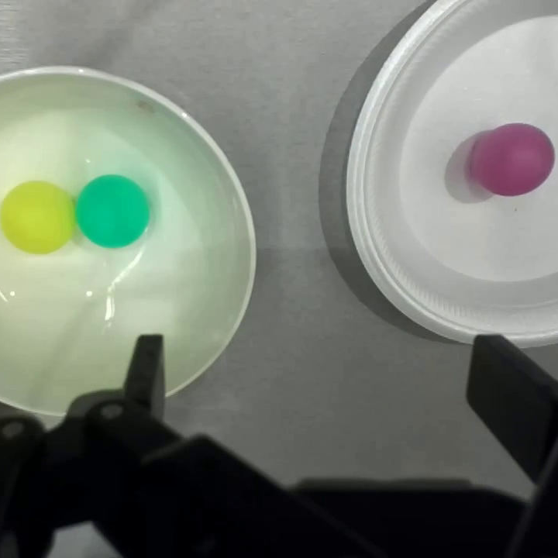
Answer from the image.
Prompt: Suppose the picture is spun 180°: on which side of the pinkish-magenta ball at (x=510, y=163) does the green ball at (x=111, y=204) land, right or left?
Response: Right

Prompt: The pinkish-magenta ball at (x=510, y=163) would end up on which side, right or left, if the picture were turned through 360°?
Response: Right

